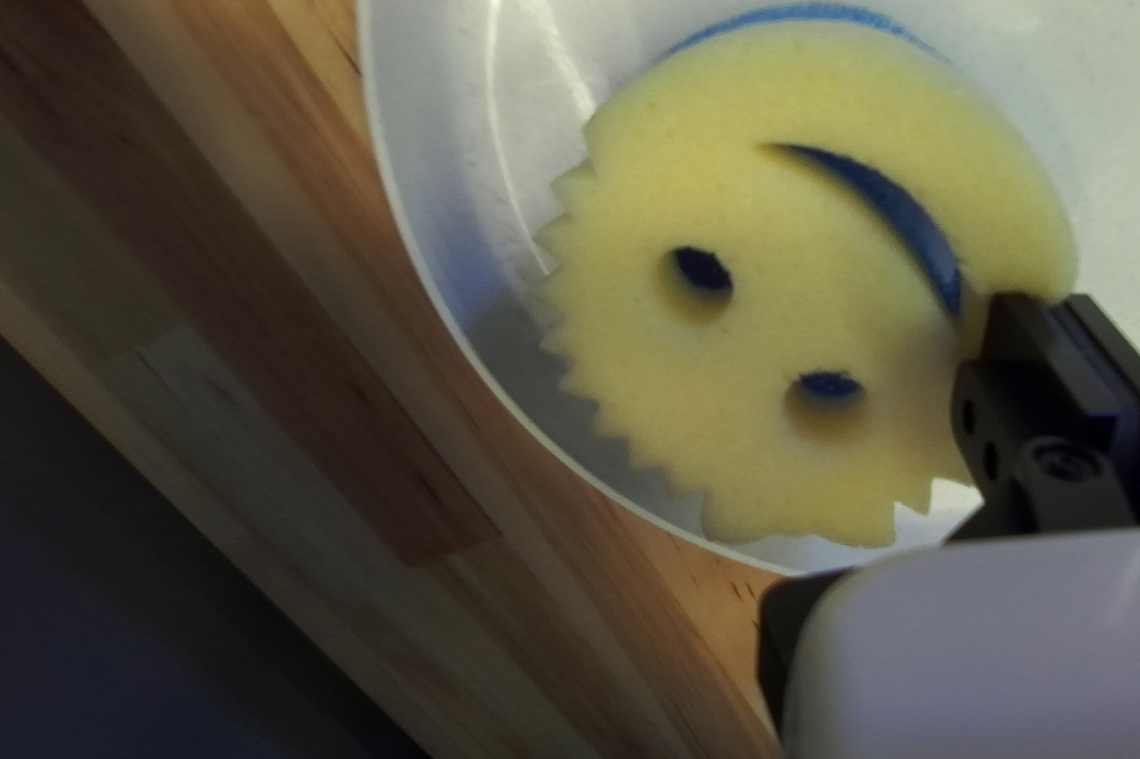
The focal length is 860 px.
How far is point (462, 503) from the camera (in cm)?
25.0
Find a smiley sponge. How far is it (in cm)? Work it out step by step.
Location: (763, 333)
Endpoints: (630, 446), (974, 92)
Apparent size = √((974 − 630)² + (446 − 92)²) = 494 px
True size ≈ 9.3 cm
Distance from the camera = focal length × true size ÷ apparent size = 860 × 9.3 ÷ 494 = 16.2 cm
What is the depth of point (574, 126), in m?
0.187
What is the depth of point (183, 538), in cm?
27.1
